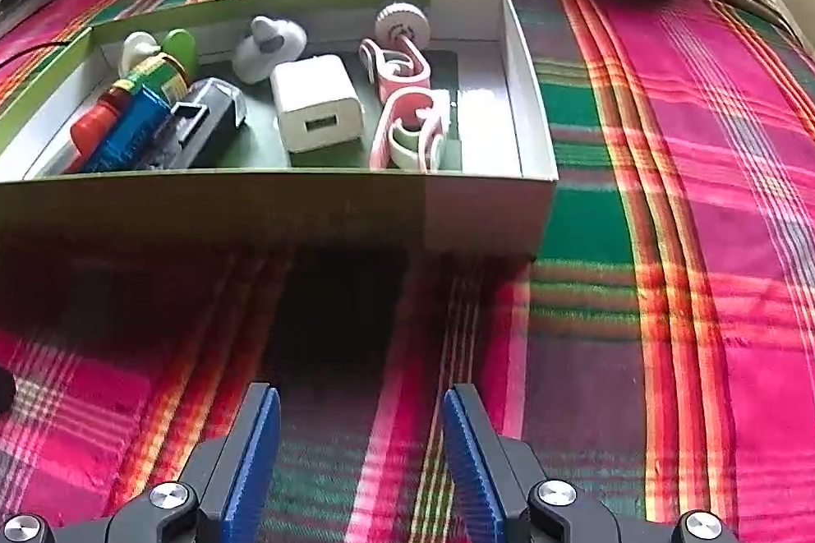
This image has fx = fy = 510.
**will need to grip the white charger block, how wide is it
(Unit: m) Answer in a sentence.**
The white charger block is roughly 0.031 m across.

